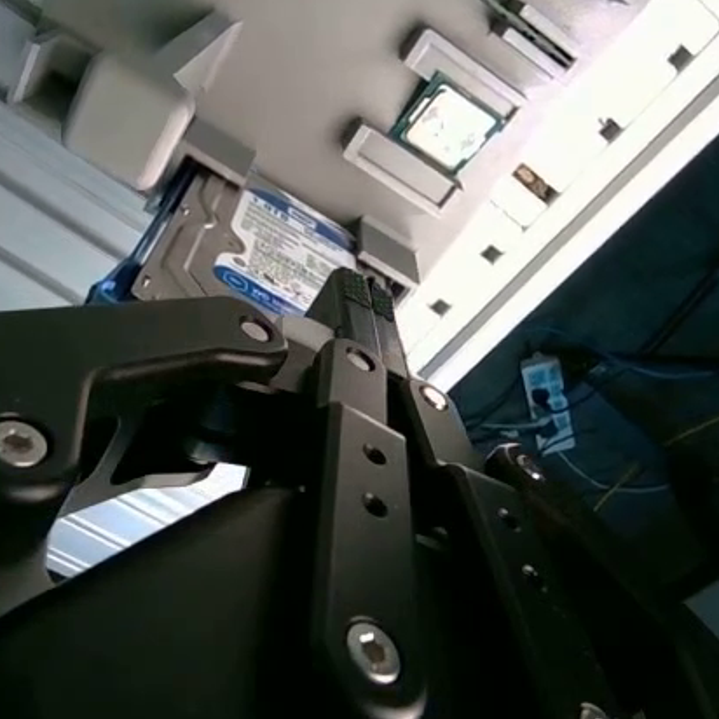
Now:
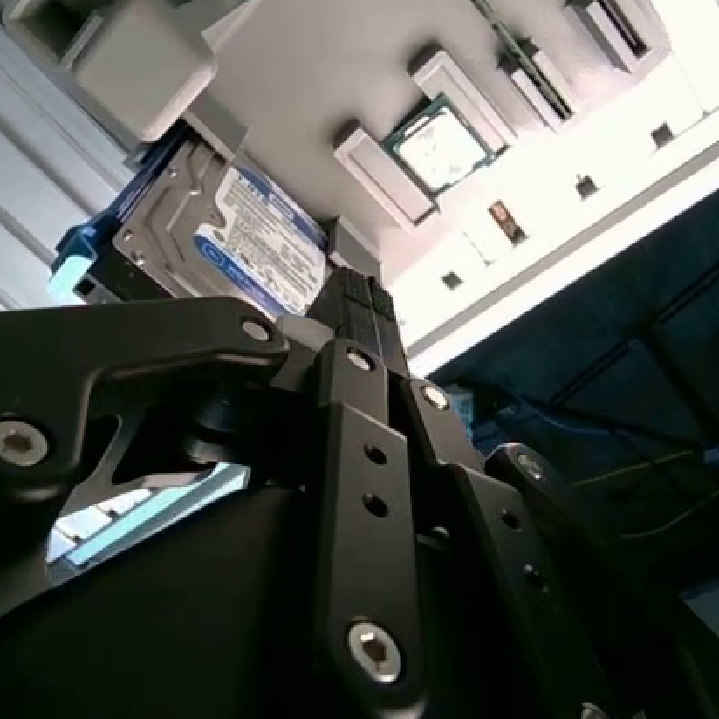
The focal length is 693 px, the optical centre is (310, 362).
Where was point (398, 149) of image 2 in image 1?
[406, 136]
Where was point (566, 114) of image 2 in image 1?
[567, 62]
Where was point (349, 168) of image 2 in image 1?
[362, 166]
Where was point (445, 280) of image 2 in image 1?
[485, 254]
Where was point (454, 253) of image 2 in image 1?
[488, 226]
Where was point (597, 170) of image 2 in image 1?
[618, 110]
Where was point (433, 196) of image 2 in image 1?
[452, 174]
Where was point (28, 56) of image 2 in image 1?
[42, 131]
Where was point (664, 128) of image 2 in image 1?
[680, 50]
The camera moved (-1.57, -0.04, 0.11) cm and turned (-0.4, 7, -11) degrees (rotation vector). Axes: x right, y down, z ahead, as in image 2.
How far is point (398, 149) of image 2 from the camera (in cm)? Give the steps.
Match in image 1: (406, 136)
Lens distortion: small
With the camera's turn undone = (406, 136) rotated by (0.4, -7, 11) degrees = (363, 148)
Shift in x = 363 - 398 = -35 px
Pixels from centre = 363 - 310 = 53 px
Depth = (focal length · move right - pixels from centre · move ahead) / shift = (693 · (-1.57) - 53 · 0.11) / (-35) = (-1088.01 - 5.83) / (-35) = -1093.84 / (-35) = 31.3 cm
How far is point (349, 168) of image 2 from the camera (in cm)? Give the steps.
Match in image 1: (362, 166)
Lens distortion: small
With the camera's turn undone = (362, 166) rotated by (0.4, -7, 11) degrees = (315, 167)
Shift in x = 315 - 349 = -34 px
Pixels from centre = 315 - 310 = 5 px
Depth = (focal length · move right - pixels from centre · move ahead) / shift = (693 · (-1.57) - 5 · 0.11) / (-34) = (-1088.01 - 0.55) / (-34) = -1088.56 / (-34) = 32.0 cm
